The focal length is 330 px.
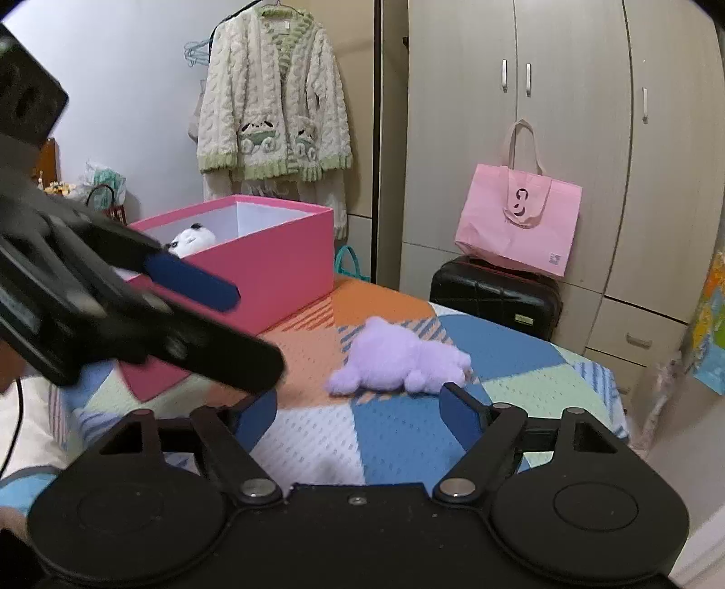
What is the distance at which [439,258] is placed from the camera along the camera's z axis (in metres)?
1.095

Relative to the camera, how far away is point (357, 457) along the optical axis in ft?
0.719

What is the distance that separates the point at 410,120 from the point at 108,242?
105.1 cm

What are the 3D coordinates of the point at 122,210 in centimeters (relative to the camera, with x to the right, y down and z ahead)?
(-99.4, -43.9, 113.2)

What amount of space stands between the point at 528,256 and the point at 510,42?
64.9 centimetres

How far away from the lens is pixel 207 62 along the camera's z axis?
110.0cm

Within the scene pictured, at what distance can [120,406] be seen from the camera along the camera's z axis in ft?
0.782

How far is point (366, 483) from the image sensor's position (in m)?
0.201

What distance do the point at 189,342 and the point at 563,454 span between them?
0.342 ft

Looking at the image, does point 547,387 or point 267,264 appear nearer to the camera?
point 547,387

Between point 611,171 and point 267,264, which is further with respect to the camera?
point 611,171

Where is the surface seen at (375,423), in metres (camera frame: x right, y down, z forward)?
(0.014, 0.083, 0.249)

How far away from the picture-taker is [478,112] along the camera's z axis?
2.704 ft

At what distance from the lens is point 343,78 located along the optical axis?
43.25 inches

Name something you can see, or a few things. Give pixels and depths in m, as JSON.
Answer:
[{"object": "cream cardigan", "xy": [272, 104], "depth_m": 0.918}]

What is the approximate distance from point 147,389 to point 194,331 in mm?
214

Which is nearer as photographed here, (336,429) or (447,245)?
(336,429)

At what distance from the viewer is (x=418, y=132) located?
3.129ft
